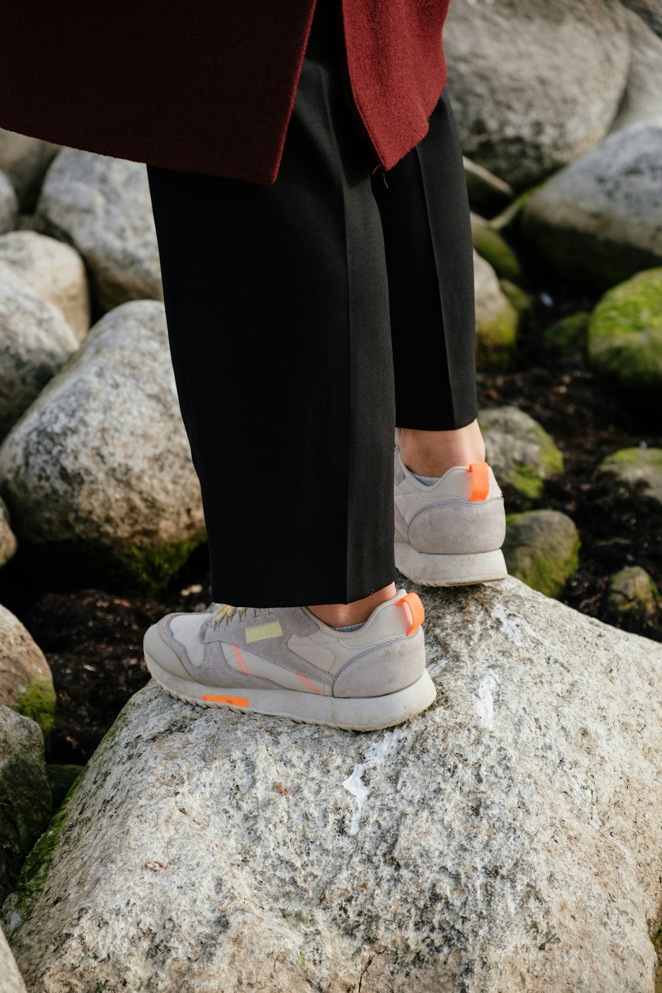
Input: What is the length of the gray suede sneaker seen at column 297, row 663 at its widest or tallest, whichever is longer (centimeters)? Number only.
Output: 25
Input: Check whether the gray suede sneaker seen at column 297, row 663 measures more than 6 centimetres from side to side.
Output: Yes.
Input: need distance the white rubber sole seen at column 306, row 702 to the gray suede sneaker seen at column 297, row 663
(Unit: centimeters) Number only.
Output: 4
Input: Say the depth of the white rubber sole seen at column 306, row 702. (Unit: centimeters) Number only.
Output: 129
